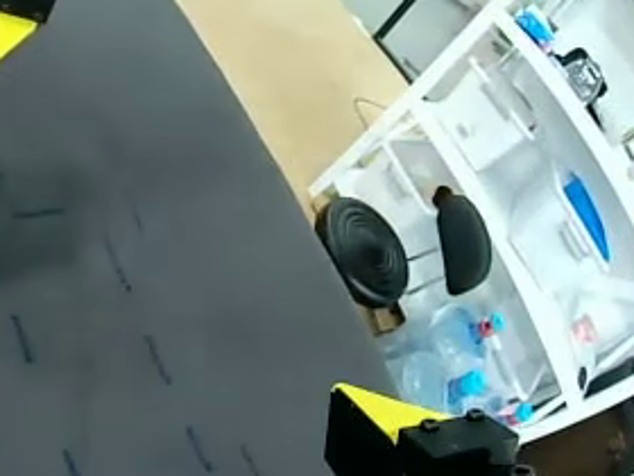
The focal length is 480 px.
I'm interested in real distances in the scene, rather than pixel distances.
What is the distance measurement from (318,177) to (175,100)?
1317mm

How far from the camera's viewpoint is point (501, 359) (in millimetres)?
1349

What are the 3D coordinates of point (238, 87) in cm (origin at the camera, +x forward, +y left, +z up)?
(185.0, 29.6, 60.7)

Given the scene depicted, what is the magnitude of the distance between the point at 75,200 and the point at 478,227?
1045mm

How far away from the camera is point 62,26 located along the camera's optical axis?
15.81 inches

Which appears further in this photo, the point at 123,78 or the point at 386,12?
the point at 386,12

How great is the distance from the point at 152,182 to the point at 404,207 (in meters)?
1.255

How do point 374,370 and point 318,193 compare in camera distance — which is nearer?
point 374,370

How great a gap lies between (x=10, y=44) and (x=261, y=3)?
2.612 meters

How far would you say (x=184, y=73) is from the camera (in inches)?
18.88

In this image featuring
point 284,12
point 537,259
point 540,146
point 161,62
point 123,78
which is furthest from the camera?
point 284,12

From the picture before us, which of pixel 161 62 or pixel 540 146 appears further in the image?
pixel 540 146

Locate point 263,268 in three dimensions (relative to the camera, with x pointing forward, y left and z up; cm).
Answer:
(40.7, 4.5, -2.6)

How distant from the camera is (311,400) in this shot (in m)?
0.370

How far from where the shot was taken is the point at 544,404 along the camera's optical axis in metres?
1.414

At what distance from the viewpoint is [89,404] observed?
0.253 meters

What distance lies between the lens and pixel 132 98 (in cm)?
41.0

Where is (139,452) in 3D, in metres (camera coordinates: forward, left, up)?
(0.259, 0.101, -0.134)

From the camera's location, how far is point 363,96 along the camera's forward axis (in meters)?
2.558

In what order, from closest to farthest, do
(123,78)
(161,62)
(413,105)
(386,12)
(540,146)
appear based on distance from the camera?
1. (123,78)
2. (161,62)
3. (413,105)
4. (540,146)
5. (386,12)

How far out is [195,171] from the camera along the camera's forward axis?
1.360ft

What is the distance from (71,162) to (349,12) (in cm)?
332.9

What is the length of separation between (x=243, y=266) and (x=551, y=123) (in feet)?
5.082
